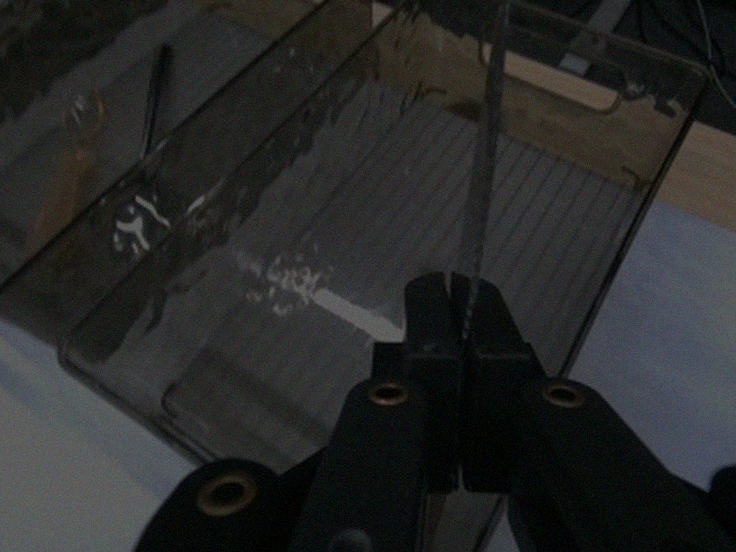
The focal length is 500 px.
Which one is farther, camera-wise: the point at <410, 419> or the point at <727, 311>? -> the point at <727, 311>
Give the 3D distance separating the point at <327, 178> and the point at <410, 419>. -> 232 mm
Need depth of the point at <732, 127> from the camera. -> 1198 mm
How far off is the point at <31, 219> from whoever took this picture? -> 302 mm
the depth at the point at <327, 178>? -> 283 mm
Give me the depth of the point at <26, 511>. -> 226 mm
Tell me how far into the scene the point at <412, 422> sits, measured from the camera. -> 64 mm
